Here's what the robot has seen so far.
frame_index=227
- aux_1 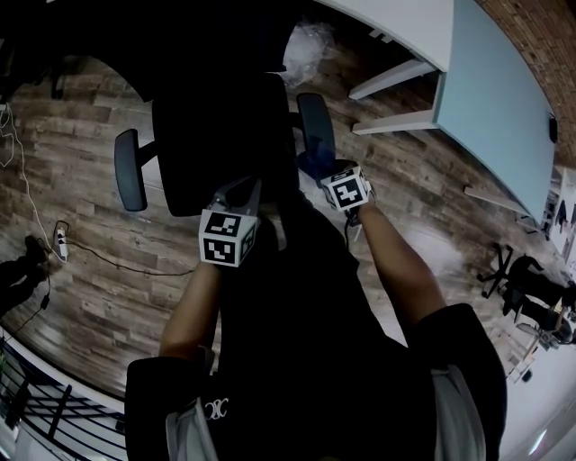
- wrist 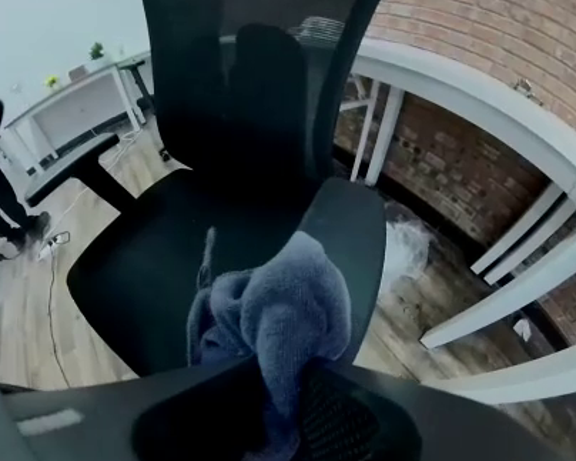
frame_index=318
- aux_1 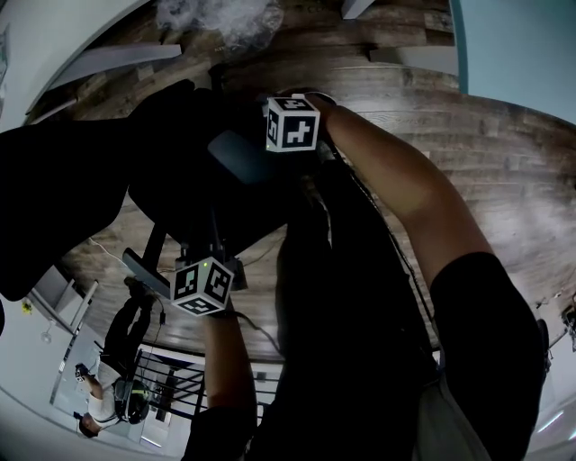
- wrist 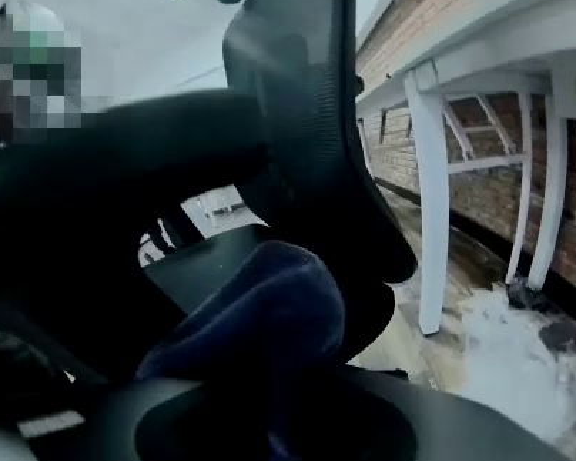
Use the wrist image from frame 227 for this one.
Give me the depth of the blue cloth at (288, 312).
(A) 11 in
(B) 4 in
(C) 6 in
B
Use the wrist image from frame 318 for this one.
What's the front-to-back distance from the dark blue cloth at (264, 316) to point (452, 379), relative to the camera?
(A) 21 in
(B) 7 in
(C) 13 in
C
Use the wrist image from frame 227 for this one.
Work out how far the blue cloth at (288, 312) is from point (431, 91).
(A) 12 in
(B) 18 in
B
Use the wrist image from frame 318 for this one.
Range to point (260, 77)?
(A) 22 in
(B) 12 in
B
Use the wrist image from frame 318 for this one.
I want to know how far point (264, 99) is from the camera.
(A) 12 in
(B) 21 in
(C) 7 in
A
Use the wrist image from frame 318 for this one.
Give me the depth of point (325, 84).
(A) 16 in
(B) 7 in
B
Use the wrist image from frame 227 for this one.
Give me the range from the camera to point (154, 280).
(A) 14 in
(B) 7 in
A
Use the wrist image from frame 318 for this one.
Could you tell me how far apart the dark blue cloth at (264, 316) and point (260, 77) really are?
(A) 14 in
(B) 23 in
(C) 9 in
A
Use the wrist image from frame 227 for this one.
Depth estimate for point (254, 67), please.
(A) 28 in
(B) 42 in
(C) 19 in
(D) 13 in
D
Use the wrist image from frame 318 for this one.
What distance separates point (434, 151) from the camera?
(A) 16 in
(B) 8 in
A
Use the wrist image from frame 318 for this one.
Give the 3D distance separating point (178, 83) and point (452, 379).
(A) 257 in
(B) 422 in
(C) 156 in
C
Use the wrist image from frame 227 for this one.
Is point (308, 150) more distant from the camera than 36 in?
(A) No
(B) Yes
A
